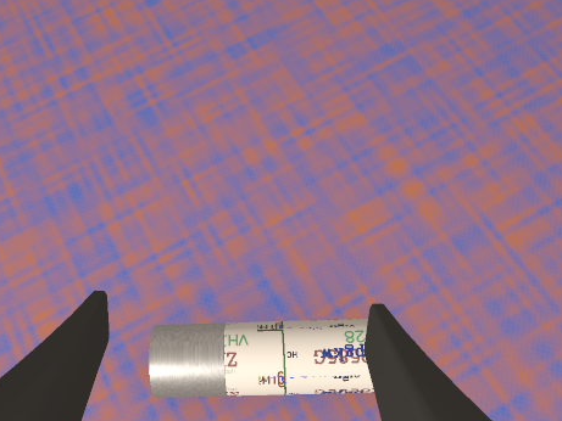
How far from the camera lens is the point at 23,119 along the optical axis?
0.216 meters

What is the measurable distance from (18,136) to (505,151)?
17.6 centimetres

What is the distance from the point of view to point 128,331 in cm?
18.4

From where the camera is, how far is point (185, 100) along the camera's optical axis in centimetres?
22.0

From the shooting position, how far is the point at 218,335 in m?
0.165

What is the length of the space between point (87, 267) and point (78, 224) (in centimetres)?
1.6

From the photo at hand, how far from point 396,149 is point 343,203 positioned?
2.9cm

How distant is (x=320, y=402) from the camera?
177 mm

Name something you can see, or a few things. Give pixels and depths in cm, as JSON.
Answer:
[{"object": "battery", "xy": [259, 358], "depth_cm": 16.1}]

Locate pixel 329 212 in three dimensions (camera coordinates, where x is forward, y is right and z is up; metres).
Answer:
(0.202, 0.016, -0.001)

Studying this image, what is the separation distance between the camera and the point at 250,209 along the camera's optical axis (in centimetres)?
20.2

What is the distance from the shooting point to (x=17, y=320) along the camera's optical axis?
185mm

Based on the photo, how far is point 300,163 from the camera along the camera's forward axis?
0.209 m

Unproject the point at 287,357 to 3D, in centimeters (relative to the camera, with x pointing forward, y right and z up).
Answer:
(16.2, 0.1, -4.1)
